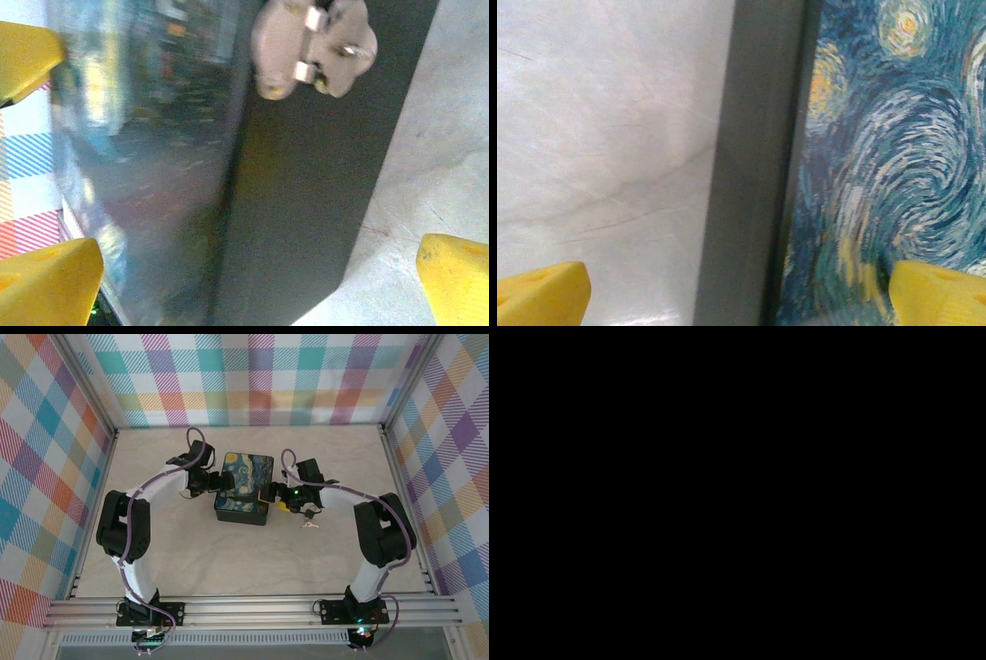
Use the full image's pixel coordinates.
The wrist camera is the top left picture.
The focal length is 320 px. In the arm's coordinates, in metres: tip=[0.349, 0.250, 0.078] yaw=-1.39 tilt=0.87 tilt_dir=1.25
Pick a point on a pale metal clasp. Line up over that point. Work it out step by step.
Pale metal clasp: at (313, 49)
Where the gripper would land: (258, 253)
Offset right in the image ≈ 0.019 m
Offset up in the image ≈ 0.056 m
Image right, in the arm's axes = (cos(yaw), sin(yaw)) = (cos(-1.39), sin(-1.39)) = (0.180, -0.984)
Image up, in the arm's axes = (-sin(yaw), cos(yaw)) = (0.984, 0.180)
Move = offset right * image right + offset up * image up = 0.019 * (0.180, -0.984) + 0.056 * (0.984, 0.180) = (0.059, -0.009) m
Target = tip + move = (0.349, 0.250) + (0.059, -0.009) = (0.408, 0.241) m
Distance to move = sqrt(0.059^2 + (-0.009)^2) = 0.060 m
Already lined up (within 0.02 m)? 0.060 >= 0.02, so no
